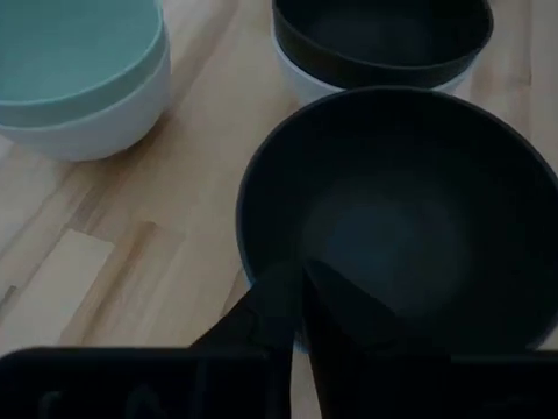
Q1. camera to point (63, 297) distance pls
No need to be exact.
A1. 10 inches

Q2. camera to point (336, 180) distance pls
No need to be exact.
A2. 9 inches

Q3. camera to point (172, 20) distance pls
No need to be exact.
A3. 16 inches

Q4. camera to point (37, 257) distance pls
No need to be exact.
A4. 10 inches

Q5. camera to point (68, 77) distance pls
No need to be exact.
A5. 12 inches

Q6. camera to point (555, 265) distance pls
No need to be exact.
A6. 7 inches

